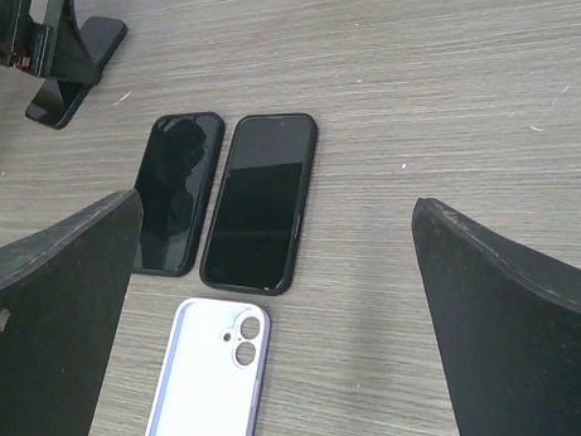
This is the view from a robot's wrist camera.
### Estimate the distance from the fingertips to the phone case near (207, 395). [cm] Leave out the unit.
25.4

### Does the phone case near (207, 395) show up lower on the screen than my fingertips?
yes

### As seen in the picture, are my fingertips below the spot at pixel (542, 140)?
yes

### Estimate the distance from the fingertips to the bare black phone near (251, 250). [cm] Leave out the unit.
23.3

